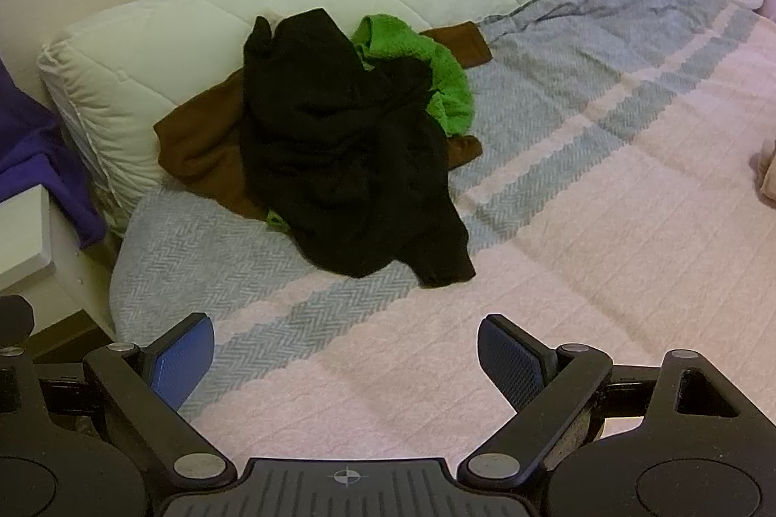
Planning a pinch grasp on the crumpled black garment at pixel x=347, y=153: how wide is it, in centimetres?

~27.3 centimetres

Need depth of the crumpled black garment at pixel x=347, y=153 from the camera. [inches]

~25.7 inches

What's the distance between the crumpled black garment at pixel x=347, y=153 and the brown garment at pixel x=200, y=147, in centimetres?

~21.3 centimetres

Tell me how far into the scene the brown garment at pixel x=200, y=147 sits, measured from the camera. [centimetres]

~69.4 centimetres

